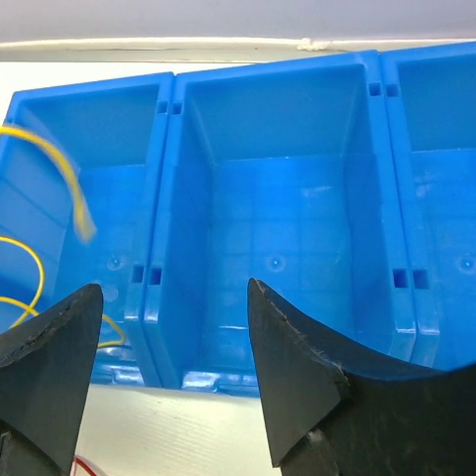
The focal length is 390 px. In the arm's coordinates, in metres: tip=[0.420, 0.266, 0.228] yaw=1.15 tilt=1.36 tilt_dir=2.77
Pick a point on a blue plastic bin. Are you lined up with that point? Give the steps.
Blue plastic bin: pixel (444, 91)
Spot straight below the gripper: (239, 373)
Offset right in the picture ≈ 0.180 m
Offset up in the picture ≈ 0.185 m
Picture right, in the arm's axes = (cos(yaw), sin(yaw)) = (cos(1.15), sin(1.15)) = (0.408, 0.913)
Picture up, in the arm's axes = (-sin(yaw), cos(yaw)) = (-0.913, 0.408)
Move = offset right · picture right + offset up · picture up = 0.180 · (0.408, 0.913) + 0.185 · (-0.913, 0.408) = (-0.095, 0.240) m
Target = tip + move = (0.420, 0.266) + (-0.095, 0.240) = (0.325, 0.506) m
Length of the move = √((-0.095)² + 0.240²) = 0.258 m
Lined up (within 0.02 m)? 0.258 ≥ 0.02, so no
